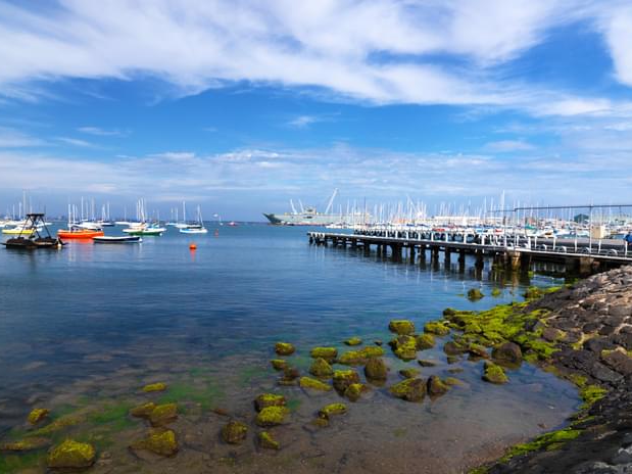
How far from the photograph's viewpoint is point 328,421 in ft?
37.4

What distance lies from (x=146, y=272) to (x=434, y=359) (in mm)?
35171

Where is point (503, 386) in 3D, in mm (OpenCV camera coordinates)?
(5637, 4499, 14122)

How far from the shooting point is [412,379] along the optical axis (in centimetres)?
1353

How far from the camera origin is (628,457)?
719cm

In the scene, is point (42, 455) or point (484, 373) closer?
point (42, 455)

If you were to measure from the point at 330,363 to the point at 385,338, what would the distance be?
14.7ft

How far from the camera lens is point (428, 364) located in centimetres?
1620

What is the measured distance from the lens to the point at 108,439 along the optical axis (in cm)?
1026

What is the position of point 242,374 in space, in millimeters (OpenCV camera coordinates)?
(-2348, 4389, 14795)

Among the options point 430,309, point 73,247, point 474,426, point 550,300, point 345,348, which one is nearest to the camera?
point 474,426

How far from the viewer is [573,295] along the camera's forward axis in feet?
68.4

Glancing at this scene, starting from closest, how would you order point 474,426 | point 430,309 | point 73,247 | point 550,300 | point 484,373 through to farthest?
point 474,426, point 484,373, point 550,300, point 430,309, point 73,247

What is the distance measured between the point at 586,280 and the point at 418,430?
55.6 ft

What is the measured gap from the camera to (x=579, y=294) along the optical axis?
20642 mm

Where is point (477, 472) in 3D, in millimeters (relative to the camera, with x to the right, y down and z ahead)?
(3071, 4488, 8946)

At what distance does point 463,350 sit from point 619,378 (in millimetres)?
5051

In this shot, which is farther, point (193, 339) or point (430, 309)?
point (430, 309)

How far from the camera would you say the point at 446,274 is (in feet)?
152

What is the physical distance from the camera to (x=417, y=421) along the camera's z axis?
37.9ft

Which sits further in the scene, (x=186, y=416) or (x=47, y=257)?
(x=47, y=257)

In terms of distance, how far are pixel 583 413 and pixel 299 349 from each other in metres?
9.46

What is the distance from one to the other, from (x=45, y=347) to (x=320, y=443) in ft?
41.9
